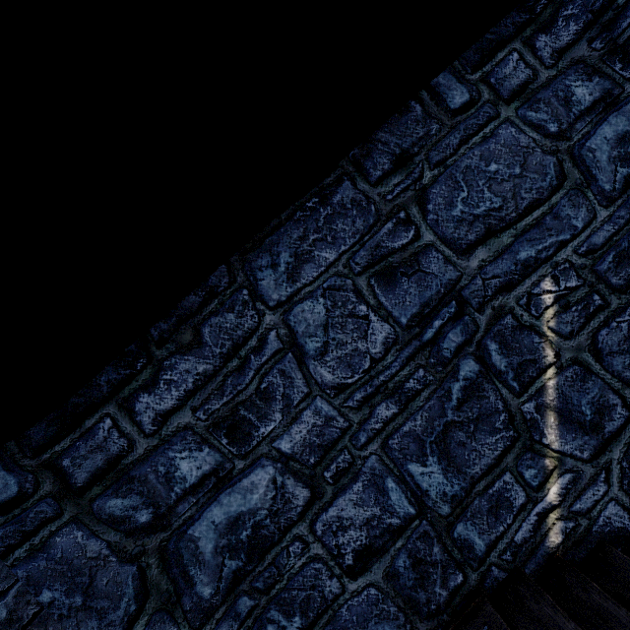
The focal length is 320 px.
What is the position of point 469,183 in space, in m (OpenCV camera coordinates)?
(1.33, -1.14, 2.73)

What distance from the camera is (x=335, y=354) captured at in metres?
2.54

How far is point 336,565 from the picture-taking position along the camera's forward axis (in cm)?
242

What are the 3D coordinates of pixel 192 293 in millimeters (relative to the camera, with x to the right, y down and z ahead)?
(-975, -168, 2506)

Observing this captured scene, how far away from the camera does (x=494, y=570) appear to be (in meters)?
2.49

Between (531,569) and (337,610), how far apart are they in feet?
5.16

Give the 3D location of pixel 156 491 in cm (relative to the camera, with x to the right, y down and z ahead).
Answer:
(-120, 133, 238)

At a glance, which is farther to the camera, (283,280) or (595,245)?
(595,245)

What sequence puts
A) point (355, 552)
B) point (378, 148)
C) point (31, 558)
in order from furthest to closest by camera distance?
1. point (378, 148)
2. point (355, 552)
3. point (31, 558)

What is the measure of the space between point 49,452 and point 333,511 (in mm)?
2128

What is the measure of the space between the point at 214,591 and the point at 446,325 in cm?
269

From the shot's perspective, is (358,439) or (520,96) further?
(520,96)

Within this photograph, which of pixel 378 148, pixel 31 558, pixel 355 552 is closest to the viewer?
pixel 31 558

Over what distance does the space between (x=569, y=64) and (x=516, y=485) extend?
3753 millimetres

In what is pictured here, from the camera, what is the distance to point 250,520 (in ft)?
7.89

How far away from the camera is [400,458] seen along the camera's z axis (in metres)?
2.51

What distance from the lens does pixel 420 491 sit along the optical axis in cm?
250

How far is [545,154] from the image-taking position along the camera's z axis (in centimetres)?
279

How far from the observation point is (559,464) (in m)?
2.59

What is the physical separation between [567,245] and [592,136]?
3.46ft

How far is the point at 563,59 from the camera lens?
113 inches

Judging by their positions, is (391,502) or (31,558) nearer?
(31,558)

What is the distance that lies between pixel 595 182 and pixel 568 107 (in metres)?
0.72
